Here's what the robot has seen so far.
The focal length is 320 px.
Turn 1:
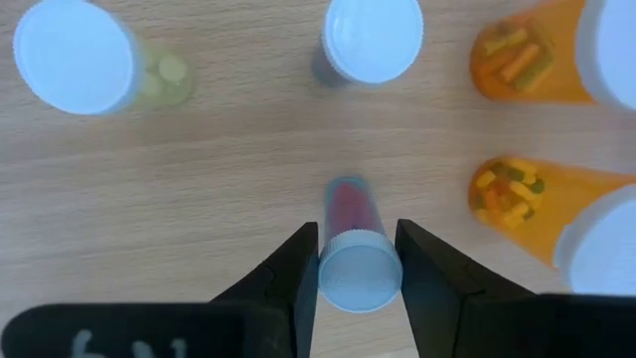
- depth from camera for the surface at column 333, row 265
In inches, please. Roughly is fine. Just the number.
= 4
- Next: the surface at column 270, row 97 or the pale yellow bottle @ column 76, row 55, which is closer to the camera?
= pale yellow bottle @ column 76, row 55
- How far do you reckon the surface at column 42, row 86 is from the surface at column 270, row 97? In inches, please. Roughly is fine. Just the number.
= 3
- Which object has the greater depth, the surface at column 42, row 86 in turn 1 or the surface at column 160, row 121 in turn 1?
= surface at column 160, row 121 in turn 1
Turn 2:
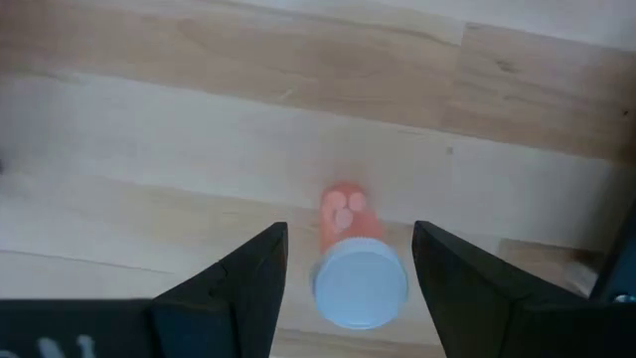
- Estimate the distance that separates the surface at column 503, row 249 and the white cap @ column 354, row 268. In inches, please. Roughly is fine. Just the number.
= 4
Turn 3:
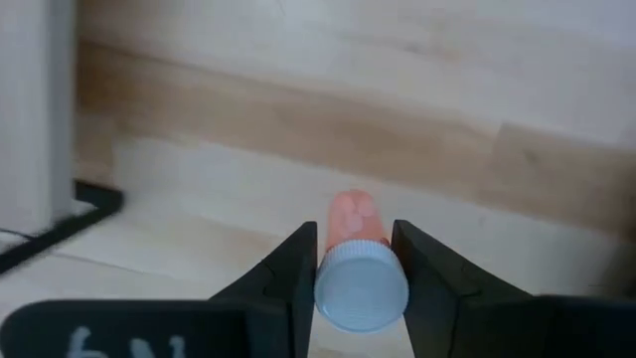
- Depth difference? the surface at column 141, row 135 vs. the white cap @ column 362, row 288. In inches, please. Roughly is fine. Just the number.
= 3
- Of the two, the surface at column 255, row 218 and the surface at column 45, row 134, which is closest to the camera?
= surface at column 45, row 134
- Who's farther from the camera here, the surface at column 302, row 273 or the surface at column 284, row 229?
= surface at column 284, row 229
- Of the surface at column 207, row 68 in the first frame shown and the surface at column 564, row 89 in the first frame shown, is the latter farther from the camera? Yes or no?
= no
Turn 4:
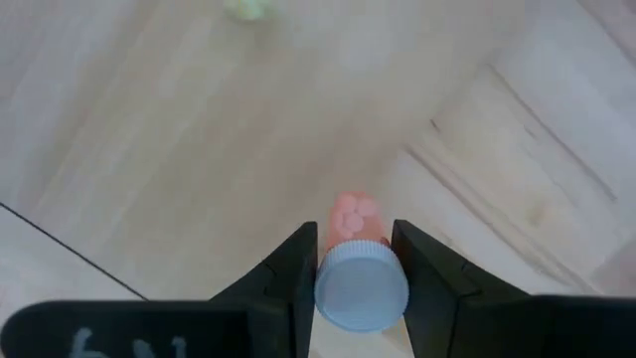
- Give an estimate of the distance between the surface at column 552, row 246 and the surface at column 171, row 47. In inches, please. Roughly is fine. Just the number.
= 11
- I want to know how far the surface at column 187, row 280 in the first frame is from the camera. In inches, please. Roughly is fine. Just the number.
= 6
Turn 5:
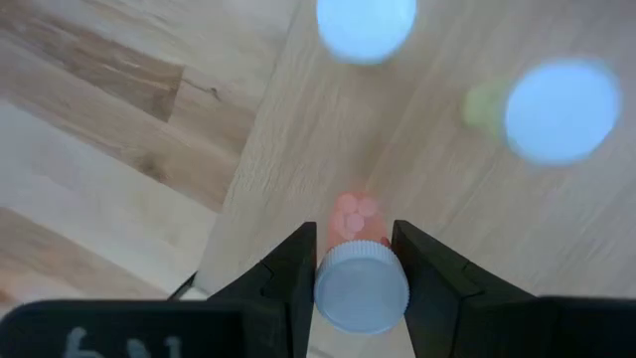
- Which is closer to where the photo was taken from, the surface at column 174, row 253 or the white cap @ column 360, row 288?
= white cap @ column 360, row 288
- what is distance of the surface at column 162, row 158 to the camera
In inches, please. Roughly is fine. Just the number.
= 9
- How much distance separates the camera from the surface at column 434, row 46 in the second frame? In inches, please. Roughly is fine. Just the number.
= 5
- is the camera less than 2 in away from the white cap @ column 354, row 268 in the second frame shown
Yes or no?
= no
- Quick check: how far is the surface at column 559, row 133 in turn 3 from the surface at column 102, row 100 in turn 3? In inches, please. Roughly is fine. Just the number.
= 9
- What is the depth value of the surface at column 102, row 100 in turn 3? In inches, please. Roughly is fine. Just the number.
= 7
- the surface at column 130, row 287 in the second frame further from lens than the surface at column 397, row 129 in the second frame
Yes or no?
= yes
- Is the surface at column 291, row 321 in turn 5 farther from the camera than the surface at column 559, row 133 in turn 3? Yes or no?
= no
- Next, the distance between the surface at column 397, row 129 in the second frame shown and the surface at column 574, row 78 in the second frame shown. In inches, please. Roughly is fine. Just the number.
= 3
